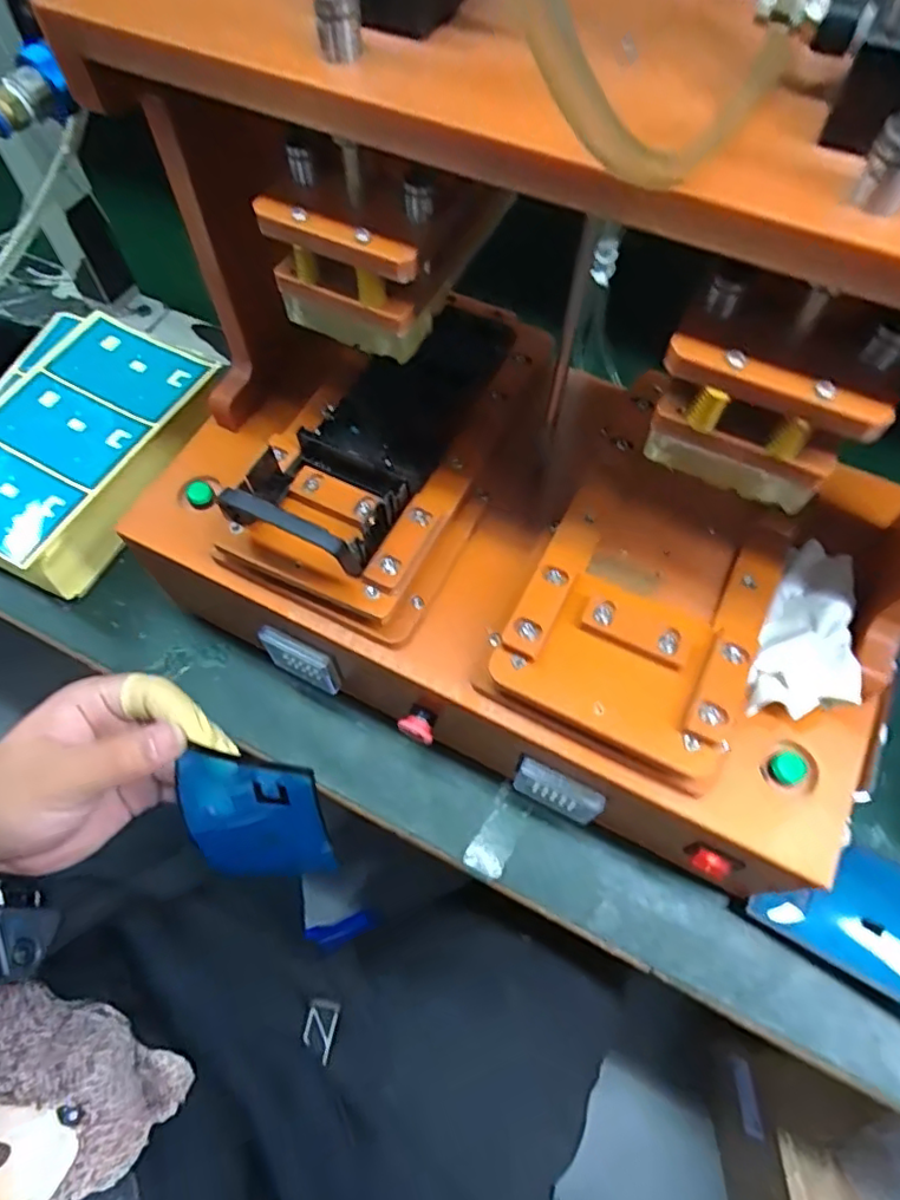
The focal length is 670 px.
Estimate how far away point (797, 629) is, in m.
0.360
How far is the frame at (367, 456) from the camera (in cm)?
39.6
